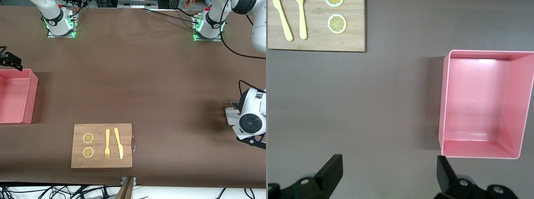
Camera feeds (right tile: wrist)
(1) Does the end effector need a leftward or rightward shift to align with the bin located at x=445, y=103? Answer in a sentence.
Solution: To reach the bin located at x=445, y=103, the hand has to go right.
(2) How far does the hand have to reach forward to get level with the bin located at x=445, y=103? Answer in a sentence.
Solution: Along the gripper's pointing direction, the bin located at x=445, y=103 lies ahead of the fingertips by 29.6 centimetres.
